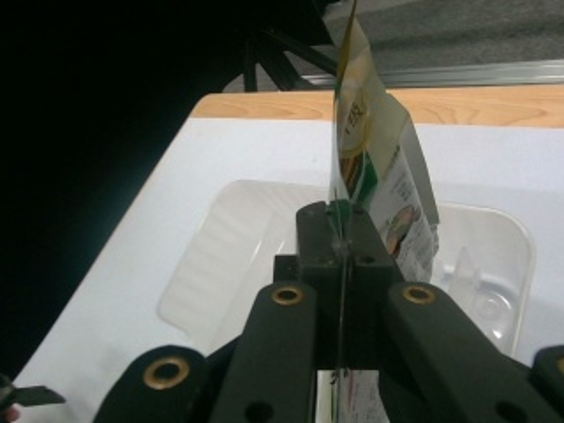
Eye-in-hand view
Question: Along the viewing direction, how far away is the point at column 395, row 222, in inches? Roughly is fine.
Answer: 5

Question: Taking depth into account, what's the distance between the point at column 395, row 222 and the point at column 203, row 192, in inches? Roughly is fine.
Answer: 16

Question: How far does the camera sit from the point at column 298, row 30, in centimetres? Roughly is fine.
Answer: 145

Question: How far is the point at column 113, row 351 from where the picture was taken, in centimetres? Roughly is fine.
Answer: 44

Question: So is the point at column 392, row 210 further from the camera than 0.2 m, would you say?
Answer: no

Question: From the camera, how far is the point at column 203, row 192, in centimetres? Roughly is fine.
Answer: 50

